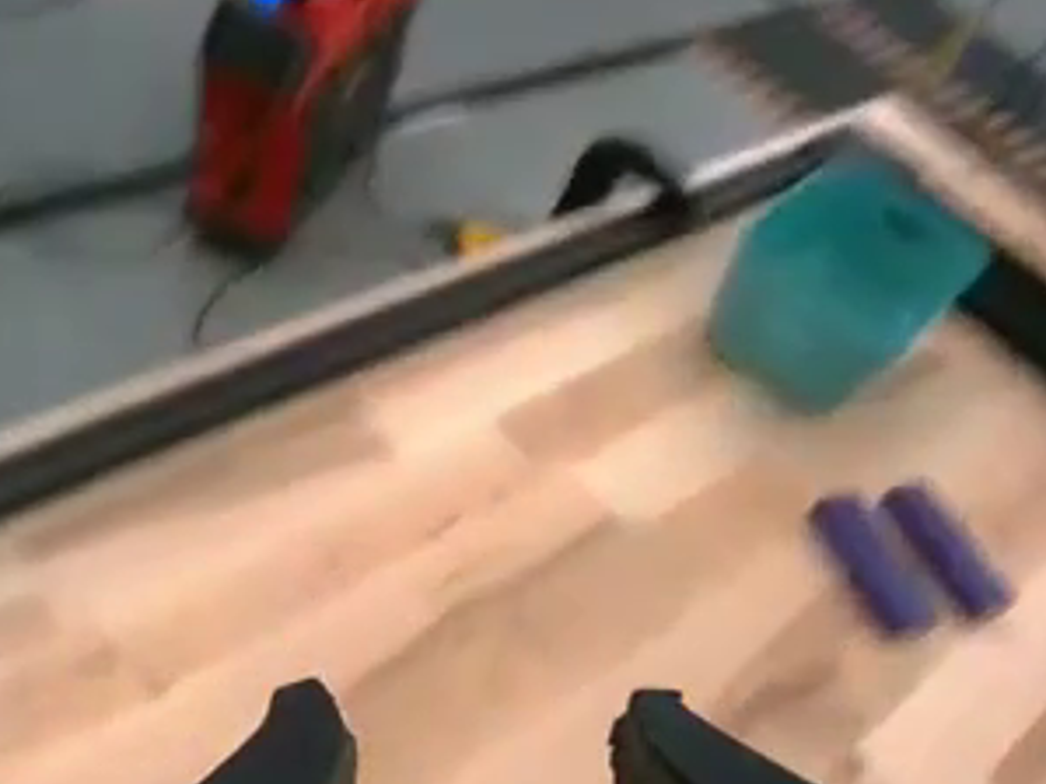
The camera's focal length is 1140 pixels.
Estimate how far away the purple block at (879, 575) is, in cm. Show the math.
True span ~ 7.6 cm
Endpoints: (829, 499), (918, 633)
Span in the image = sqrt((918 - 829)**2 + (633 - 499)**2) = 161 px
Depth = focal length * true span / span in the image = 1140 * 7.6 / 161 = 53.8 cm
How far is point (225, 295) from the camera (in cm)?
178.5
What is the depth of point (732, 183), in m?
0.706
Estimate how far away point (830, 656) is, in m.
0.508
